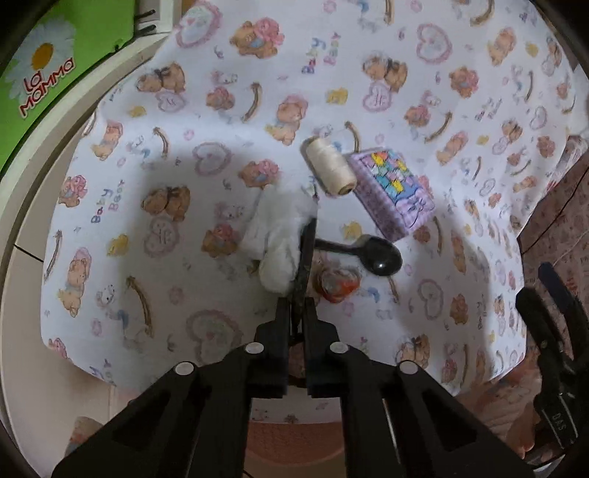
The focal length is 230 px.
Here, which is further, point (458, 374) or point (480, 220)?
point (480, 220)

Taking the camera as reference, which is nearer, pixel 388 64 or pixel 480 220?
pixel 388 64

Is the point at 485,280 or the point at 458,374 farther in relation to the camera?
the point at 485,280

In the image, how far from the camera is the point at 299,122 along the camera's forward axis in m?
0.169

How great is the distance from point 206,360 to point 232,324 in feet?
0.088

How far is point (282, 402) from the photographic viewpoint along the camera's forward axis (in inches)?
4.33

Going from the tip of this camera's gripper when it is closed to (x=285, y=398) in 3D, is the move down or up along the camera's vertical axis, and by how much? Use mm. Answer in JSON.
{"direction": "down", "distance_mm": 56}

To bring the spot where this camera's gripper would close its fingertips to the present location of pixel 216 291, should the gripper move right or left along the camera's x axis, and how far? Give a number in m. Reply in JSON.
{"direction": "left", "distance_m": 0.045}

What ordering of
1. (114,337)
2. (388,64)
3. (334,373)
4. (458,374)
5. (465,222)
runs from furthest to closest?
(465,222) → (458,374) → (388,64) → (114,337) → (334,373)

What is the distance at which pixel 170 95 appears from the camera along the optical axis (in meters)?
0.122

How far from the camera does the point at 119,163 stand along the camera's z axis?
137 mm

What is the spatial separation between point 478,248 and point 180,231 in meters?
0.301

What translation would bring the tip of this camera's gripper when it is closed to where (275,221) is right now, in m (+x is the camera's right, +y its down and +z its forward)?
(-0.010, -0.049, 0.004)

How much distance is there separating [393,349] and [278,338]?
10.5 cm

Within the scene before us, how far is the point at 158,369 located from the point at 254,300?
7.5cm

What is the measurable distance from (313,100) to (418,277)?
0.543 feet

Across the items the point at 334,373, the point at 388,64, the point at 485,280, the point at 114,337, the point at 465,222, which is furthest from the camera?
the point at 465,222

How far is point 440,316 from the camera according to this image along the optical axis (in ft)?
0.514

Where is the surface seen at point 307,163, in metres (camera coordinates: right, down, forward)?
(0.012, -0.067, 0.177)

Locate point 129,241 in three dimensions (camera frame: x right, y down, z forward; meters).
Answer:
(-0.108, -0.003, 0.121)

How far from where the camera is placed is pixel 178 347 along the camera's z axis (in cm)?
10.9

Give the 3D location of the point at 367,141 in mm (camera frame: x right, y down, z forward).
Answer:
(67, -94, 181)

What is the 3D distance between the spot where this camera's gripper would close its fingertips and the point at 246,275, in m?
0.033

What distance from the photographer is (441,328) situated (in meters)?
0.153

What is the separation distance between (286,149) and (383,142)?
0.090m

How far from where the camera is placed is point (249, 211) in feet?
0.492

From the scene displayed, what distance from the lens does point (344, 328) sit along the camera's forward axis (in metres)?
0.136
